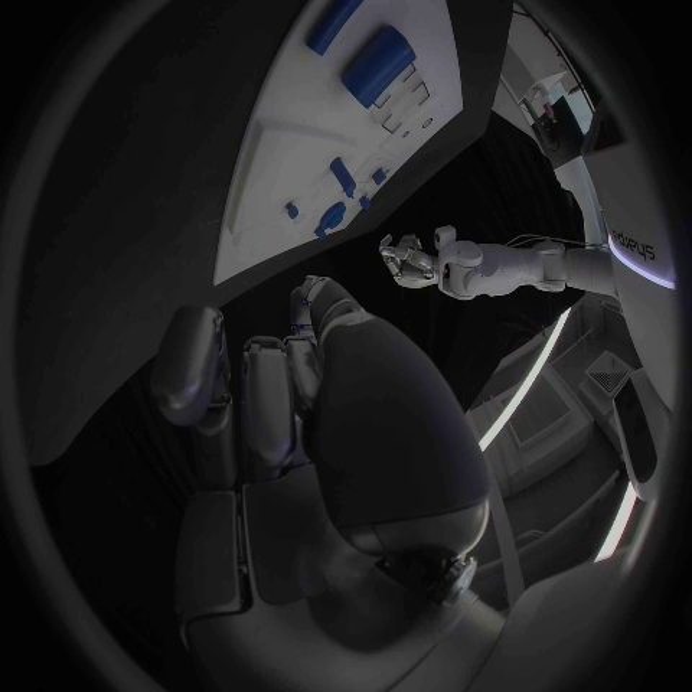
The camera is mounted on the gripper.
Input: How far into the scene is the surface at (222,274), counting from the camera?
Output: Measured from the camera, the surface at (222,274) is 25.2 cm away.
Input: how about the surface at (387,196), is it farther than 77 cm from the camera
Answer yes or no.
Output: no
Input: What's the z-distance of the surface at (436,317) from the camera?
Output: The distance between the lens and the surface at (436,317) is 100.5 cm.
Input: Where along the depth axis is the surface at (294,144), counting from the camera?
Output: The range from the camera to the surface at (294,144) is 13.5 cm.
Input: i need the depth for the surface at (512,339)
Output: Relative to the camera, the surface at (512,339) sits at a depth of 101.6 cm.
